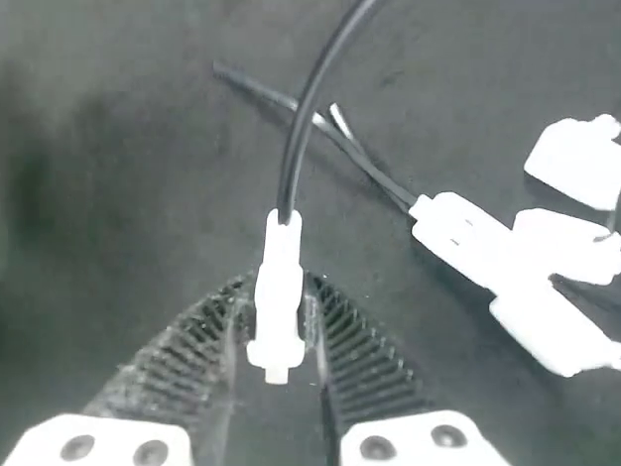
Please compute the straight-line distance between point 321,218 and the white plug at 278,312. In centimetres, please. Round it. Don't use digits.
Twelve centimetres
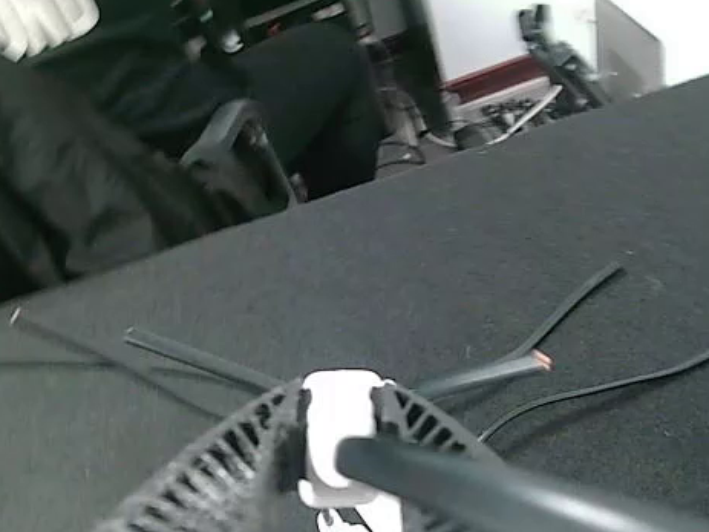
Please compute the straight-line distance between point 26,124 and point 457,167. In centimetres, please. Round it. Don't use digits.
Thirty-four centimetres
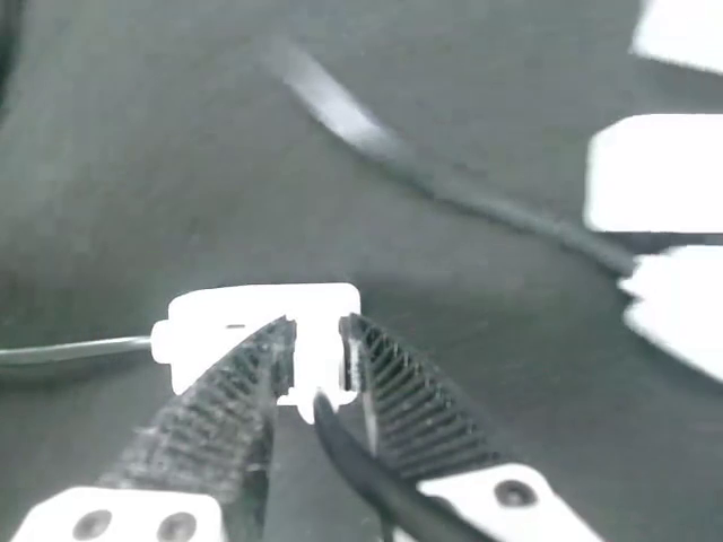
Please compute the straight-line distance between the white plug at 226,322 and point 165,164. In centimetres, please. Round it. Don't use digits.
Five centimetres
